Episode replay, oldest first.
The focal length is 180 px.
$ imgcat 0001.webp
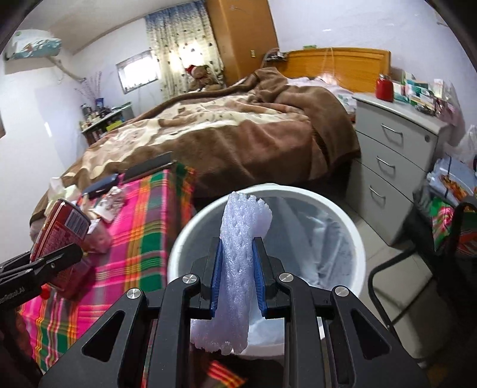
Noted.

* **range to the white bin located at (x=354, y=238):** 182 mm.
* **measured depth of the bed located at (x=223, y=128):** 677 mm.
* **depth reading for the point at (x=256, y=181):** 665 mm.
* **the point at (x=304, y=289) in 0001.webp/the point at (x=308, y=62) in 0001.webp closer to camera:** The point at (x=304, y=289) in 0001.webp.
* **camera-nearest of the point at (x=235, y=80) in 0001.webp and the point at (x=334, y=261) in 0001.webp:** The point at (x=334, y=261) in 0001.webp.
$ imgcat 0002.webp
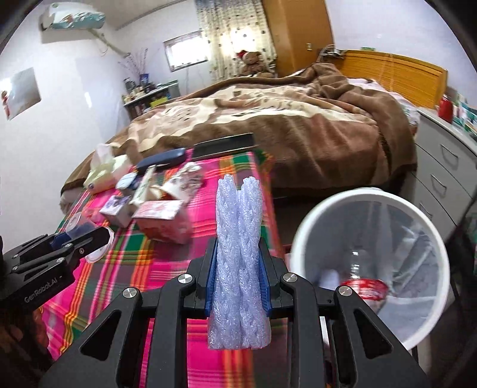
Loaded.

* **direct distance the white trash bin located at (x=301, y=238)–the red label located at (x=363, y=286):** 118 mm.
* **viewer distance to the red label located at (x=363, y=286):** 178 mm.
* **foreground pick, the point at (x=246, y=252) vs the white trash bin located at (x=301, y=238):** The point at (x=246, y=252).
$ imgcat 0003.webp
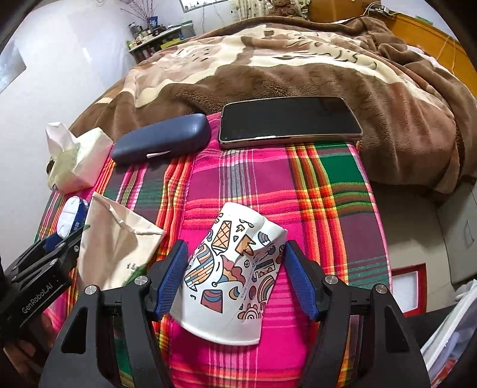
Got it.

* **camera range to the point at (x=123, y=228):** 136 mm.
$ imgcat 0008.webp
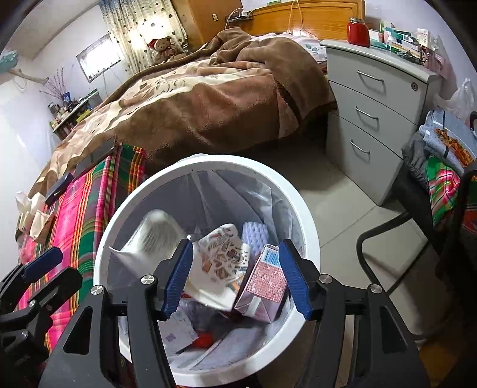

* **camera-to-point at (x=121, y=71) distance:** 1705 mm.
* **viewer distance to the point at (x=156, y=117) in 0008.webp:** 534 mm.
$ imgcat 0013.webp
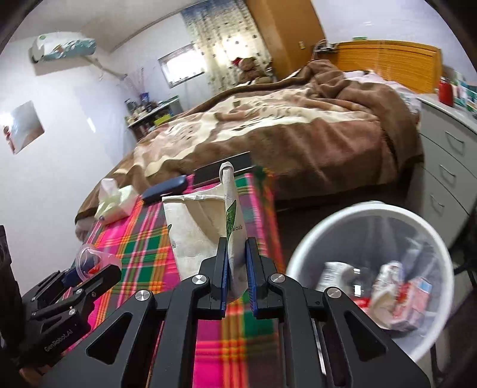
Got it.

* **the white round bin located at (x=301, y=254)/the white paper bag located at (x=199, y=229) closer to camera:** The white paper bag.
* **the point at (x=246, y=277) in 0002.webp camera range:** 89 mm.
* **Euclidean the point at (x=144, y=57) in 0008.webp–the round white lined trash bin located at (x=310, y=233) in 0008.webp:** 2733 mm.
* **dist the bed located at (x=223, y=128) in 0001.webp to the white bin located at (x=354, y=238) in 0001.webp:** 617 mm.
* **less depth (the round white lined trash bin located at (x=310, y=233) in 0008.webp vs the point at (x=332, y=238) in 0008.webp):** The round white lined trash bin located at (x=310, y=233) in 0008.webp.
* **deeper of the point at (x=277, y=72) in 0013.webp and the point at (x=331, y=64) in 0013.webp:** The point at (x=277, y=72) in 0013.webp.
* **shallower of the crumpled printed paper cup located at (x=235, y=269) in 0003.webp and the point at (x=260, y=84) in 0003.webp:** The crumpled printed paper cup located at (x=235, y=269) in 0003.webp.
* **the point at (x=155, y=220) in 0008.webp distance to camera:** 186 mm.
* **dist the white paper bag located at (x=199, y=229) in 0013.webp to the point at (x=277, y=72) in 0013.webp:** 2537 mm.
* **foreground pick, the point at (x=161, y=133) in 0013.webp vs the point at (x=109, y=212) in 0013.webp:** The point at (x=109, y=212) in 0013.webp.
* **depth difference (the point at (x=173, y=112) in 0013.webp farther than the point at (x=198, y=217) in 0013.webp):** 2019 mm.
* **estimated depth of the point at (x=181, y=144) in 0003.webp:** 187 mm.
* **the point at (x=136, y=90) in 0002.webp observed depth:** 1991 mm.
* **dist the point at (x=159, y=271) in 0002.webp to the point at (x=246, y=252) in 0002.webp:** 171 mm.
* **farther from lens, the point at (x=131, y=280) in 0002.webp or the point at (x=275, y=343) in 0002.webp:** The point at (x=131, y=280) in 0002.webp.
